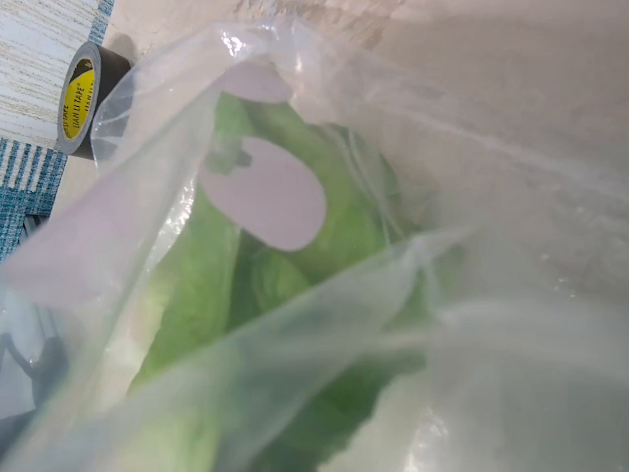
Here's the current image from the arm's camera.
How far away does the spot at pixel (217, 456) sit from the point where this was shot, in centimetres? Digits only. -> 7
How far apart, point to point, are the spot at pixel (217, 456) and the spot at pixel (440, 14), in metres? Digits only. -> 0.17
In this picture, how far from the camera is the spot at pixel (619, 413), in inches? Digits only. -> 4
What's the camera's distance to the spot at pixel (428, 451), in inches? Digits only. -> 5
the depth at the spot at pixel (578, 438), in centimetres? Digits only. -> 12
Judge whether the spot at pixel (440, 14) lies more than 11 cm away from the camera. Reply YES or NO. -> YES
